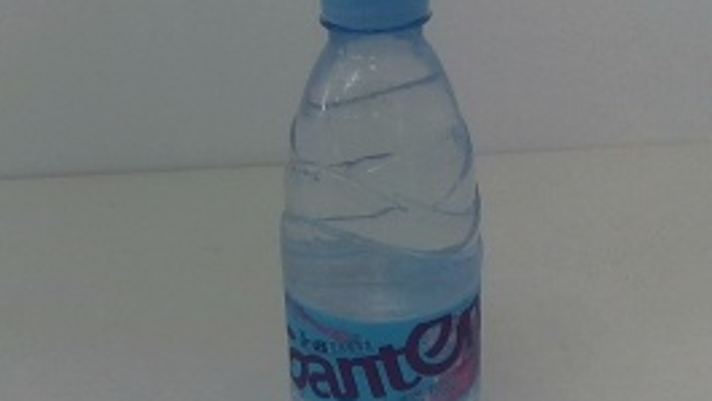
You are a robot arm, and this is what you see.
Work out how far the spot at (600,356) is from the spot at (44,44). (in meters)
0.309 meters
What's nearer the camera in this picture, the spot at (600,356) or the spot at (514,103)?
The spot at (600,356)
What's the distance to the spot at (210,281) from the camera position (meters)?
0.527 meters
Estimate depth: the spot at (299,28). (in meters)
0.607 meters
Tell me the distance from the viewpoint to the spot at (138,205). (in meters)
0.600 meters
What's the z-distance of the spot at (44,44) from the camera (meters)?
0.599 meters
